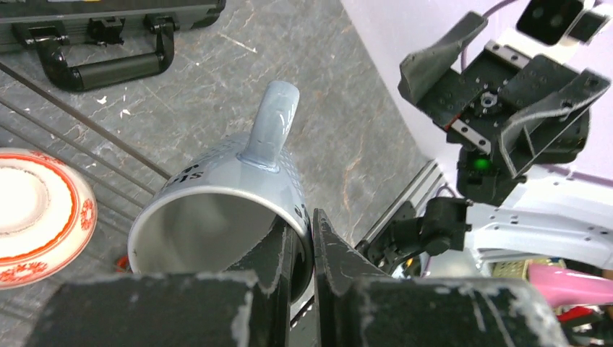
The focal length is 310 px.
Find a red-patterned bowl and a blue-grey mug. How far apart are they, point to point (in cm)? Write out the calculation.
Red-patterned bowl: pixel (48, 200), depth: about 23.1 cm
Blue-grey mug: pixel (207, 217), depth: about 15.1 cm
Gap across the image: about 14.6 cm
Depth gap = 23.1 - 15.1 = 8.0 cm
Straight-line distance = sqrt(gap across the image^2 + depth gap^2) = sqrt(14.6^2 + 8.0^2) = 16.6 cm
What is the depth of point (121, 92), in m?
0.359
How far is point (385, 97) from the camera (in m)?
0.756
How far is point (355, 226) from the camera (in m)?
0.554
